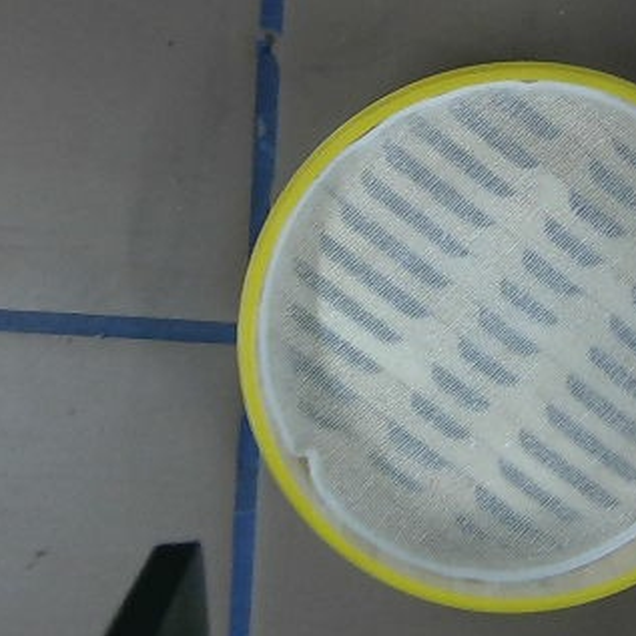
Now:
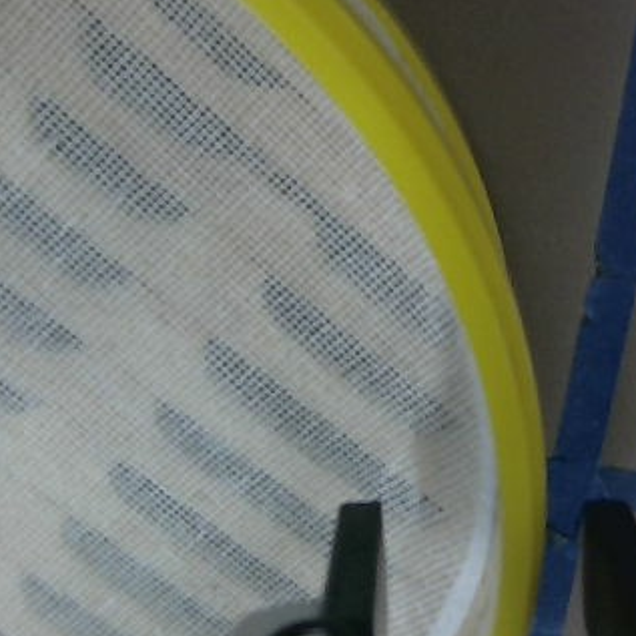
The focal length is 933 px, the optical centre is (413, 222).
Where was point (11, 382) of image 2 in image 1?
[552, 311]
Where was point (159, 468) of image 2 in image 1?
[611, 347]
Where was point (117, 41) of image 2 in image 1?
[604, 168]
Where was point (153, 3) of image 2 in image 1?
[618, 154]
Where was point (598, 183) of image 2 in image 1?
out of view
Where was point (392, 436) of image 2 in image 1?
out of view
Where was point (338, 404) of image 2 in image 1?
out of view
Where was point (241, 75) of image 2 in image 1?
out of view
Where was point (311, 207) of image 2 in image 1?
out of view
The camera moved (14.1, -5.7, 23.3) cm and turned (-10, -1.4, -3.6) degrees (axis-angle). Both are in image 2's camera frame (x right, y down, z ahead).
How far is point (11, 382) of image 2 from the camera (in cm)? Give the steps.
In image 1: (552, 311)
Lens distortion: small
With the camera's turn undone = (552, 311) rotated by (10, 1.4, 3.6) degrees = (574, 157)
Disparity in x = 574 - 11 = 563 px
Pixels from centre = 574 - 413 = 161 px
Depth = (focal length * move right - pixels from centre * move ahead) / disparity = (933 * 14.1 - 161 * 23.3) / 563 = (13155.3 - 3751.3) / 563 = 9404 / 563 = 16.7 cm
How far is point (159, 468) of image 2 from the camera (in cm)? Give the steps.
In image 1: (611, 347)
Lens distortion: small
With the camera's turn undone = (611, 347) rotated by (10, 1.4, 3.6) degrees = (630, 197)
Disparity in x = 630 - 159 = 471 px
Pixels from centre = 630 - 413 = 217 px
Depth = (focal length * move right - pixels from centre * move ahead) / disparity = (933 * 14.1 - 217 * 23.3) / 471 = (13155.3 - 5056.1) / 471 = 8099.2 / 471 = 17.2 cm
